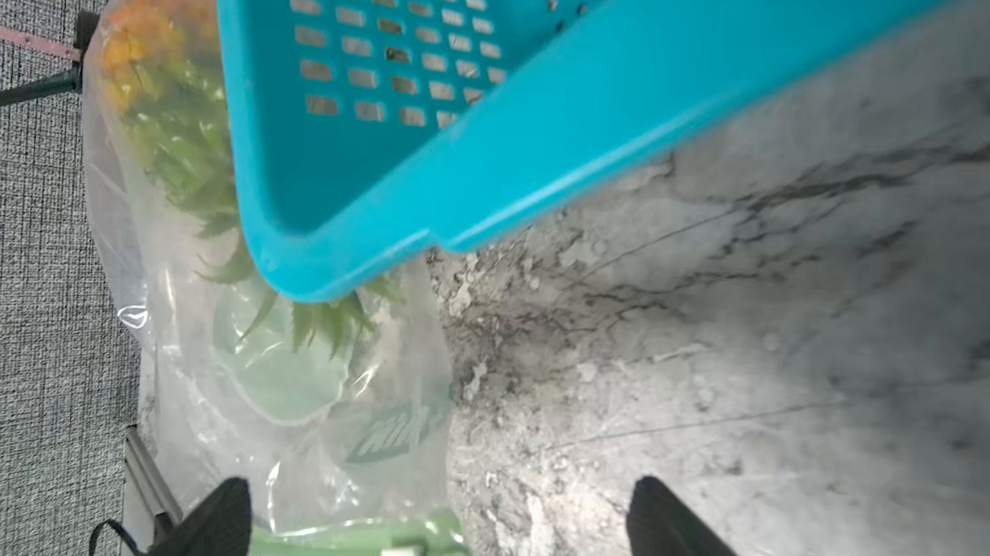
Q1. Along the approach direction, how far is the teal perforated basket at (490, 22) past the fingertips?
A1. 11.9 cm

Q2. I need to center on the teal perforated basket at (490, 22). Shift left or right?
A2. right

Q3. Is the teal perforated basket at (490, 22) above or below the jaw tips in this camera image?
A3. above

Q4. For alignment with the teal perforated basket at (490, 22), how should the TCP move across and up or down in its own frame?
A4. 1.6 cm right, then 8.3 cm up

